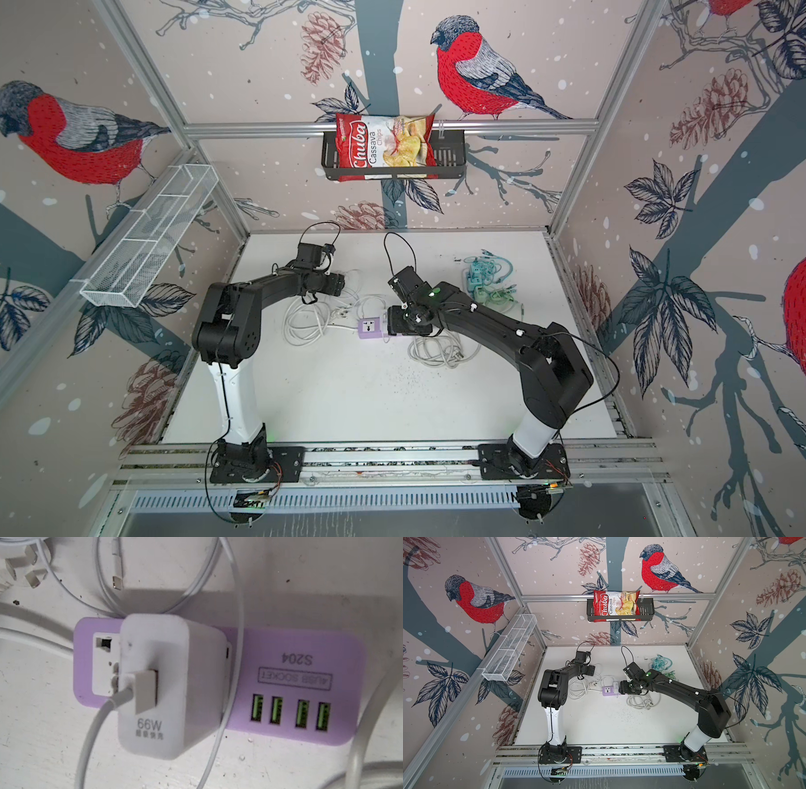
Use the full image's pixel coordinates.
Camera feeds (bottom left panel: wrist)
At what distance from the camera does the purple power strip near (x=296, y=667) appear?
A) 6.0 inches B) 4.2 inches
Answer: A) 6.0 inches
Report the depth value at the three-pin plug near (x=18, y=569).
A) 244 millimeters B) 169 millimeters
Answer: A) 244 millimeters
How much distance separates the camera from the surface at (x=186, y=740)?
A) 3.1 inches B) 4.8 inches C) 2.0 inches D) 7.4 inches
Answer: B) 4.8 inches
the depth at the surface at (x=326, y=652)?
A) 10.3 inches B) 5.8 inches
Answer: B) 5.8 inches
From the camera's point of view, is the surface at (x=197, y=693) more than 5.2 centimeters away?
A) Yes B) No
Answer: A) Yes
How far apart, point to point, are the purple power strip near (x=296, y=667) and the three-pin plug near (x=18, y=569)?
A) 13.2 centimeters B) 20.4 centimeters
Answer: B) 20.4 centimeters
